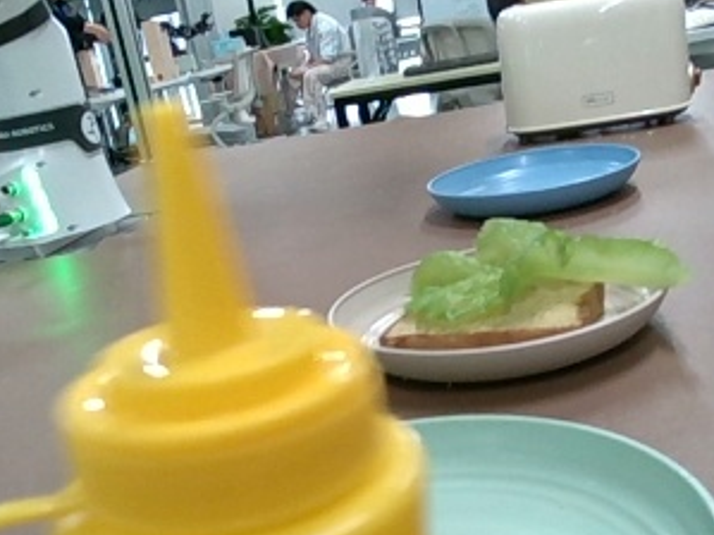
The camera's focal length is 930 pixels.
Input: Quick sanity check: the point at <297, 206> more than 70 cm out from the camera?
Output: yep
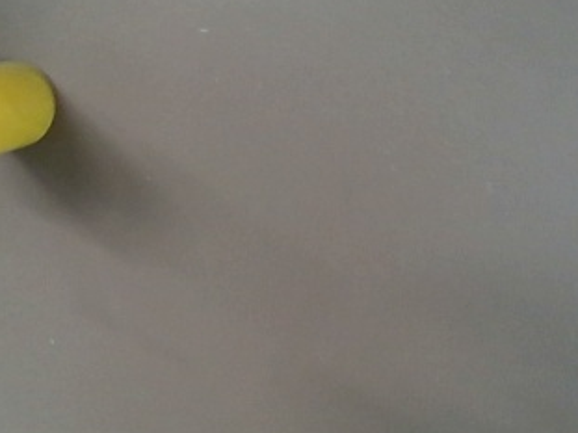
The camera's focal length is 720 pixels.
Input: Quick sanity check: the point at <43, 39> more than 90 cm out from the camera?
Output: nope
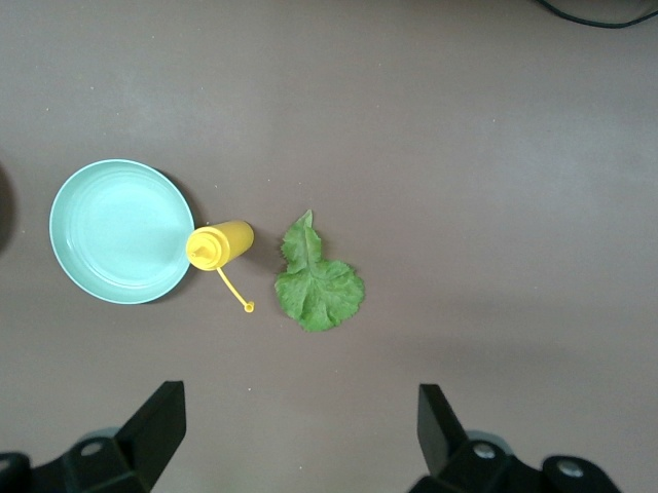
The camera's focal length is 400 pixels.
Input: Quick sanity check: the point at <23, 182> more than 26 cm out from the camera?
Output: yep
